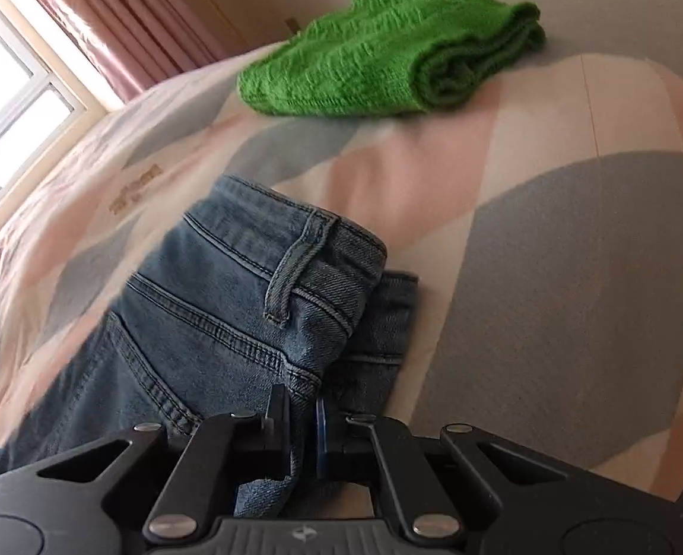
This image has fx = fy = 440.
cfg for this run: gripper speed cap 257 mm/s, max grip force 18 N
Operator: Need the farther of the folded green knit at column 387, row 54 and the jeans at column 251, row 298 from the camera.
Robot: folded green knit
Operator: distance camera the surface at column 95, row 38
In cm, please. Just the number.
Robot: 146.6
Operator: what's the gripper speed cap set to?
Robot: 257 mm/s
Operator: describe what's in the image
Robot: A black two-jaw gripper is over a pair of blue jeans on a patterned bedspread, with a folded green knit item behind and a window and pink curtain at the upper left.
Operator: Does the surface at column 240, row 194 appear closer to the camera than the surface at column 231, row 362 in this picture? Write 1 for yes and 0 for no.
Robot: 0
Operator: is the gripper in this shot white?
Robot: No, it's black.
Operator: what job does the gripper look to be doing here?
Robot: It seems to be folding or picking up a pair of jeans on a bed.
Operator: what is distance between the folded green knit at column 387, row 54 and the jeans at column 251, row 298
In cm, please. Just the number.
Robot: 20.9
